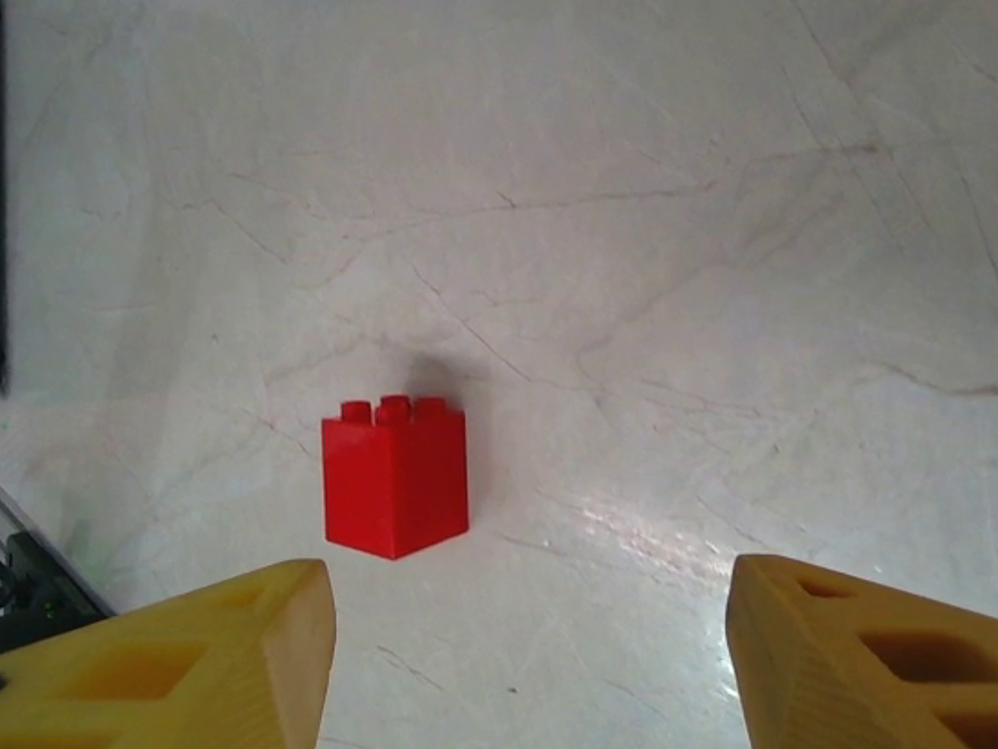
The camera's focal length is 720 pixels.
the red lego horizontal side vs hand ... Left.
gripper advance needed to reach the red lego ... 9.6 cm.
